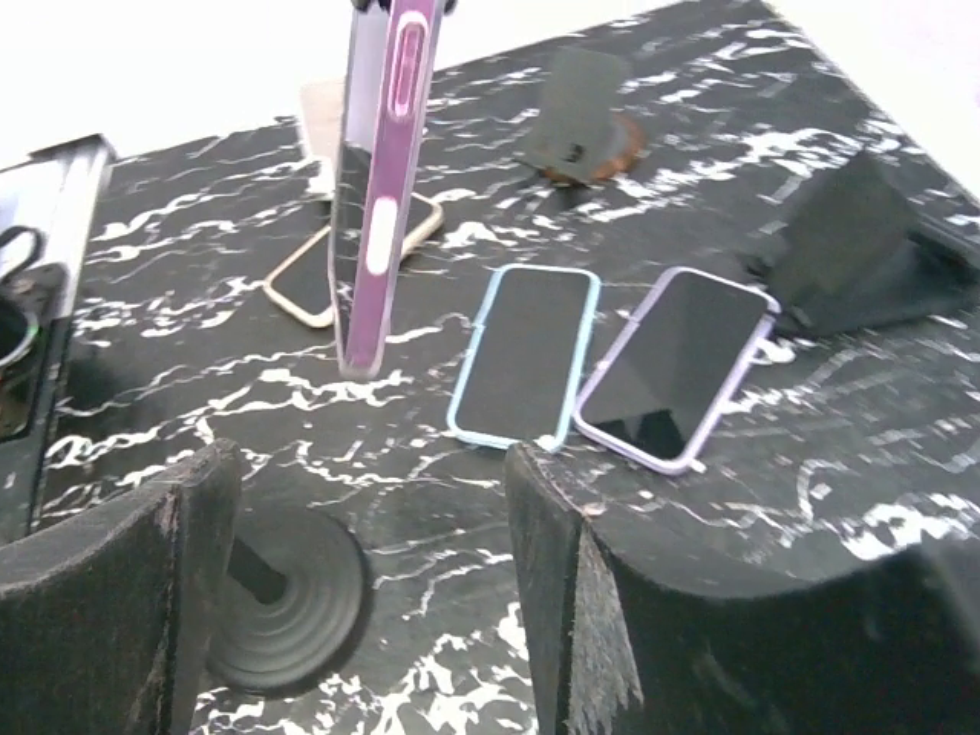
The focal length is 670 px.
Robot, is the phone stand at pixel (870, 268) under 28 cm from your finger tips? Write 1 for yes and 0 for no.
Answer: 0
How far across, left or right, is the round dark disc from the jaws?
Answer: Left 6.0 cm
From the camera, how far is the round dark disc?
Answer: 37.5 cm
